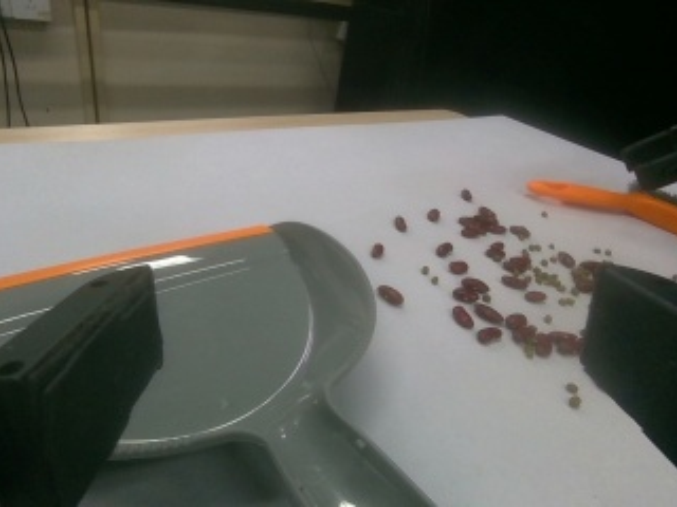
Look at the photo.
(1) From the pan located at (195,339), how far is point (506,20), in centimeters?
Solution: 126.2
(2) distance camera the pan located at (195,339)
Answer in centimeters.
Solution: 20.2
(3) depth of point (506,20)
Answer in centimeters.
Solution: 117.6
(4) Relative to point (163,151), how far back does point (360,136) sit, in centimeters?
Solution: 12.3
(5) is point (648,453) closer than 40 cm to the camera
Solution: yes
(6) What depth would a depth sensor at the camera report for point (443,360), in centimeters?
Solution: 22.3
